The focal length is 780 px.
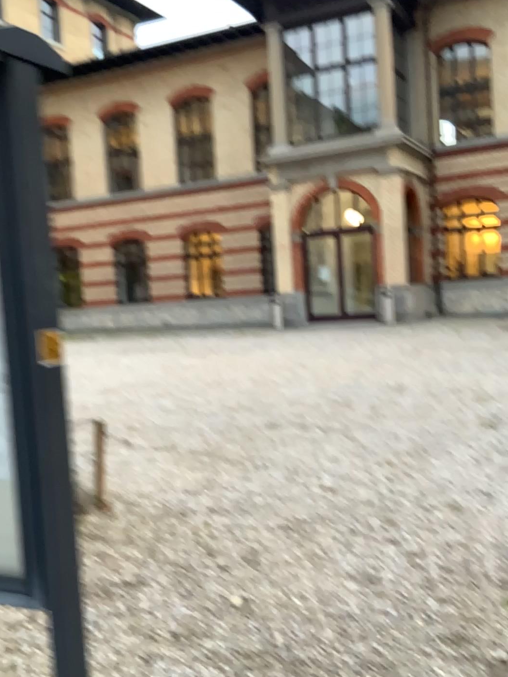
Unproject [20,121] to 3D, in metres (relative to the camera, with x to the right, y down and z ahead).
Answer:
(-0.47, -0.44, 1.56)

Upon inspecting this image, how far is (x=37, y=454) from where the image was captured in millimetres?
1582

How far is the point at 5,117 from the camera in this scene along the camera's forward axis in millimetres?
1547

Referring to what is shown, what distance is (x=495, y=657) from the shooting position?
3010 millimetres

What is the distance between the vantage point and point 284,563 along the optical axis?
13.1ft

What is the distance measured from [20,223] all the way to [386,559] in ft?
9.97

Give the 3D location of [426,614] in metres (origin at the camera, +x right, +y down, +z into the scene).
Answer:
(0.74, 1.19, 3.39)

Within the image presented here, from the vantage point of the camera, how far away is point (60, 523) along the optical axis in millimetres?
1583

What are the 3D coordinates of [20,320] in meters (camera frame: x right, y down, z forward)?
(-0.48, -0.04, 1.58)

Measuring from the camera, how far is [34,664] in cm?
303

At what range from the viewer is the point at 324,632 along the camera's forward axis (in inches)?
128

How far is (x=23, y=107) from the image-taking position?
61.9 inches

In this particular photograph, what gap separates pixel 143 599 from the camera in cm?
359
